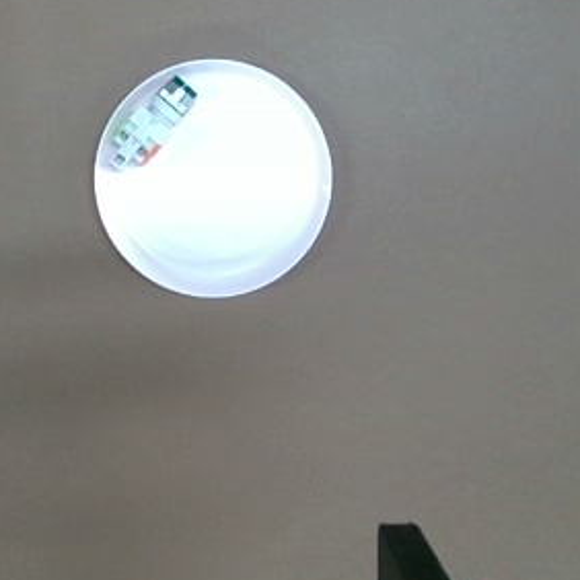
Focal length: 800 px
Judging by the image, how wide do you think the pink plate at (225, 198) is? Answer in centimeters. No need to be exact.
19
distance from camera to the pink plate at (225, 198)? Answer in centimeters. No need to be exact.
63
